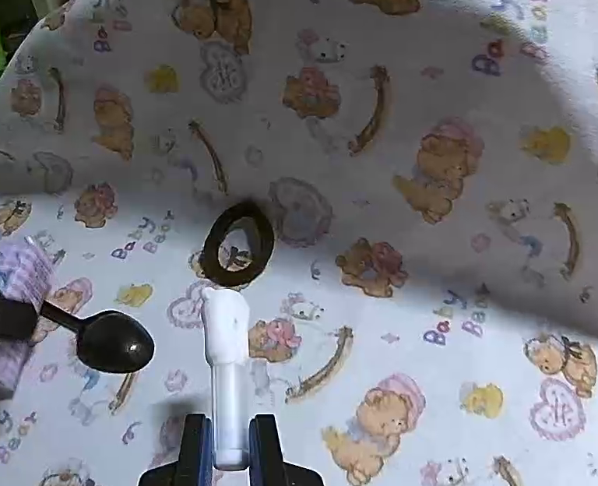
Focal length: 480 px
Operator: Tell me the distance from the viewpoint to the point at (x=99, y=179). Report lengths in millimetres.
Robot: approximately 268 millimeters
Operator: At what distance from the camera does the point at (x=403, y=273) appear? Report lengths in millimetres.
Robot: approximately 217 millimeters
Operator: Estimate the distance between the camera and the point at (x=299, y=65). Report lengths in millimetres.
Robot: approximately 177 millimeters
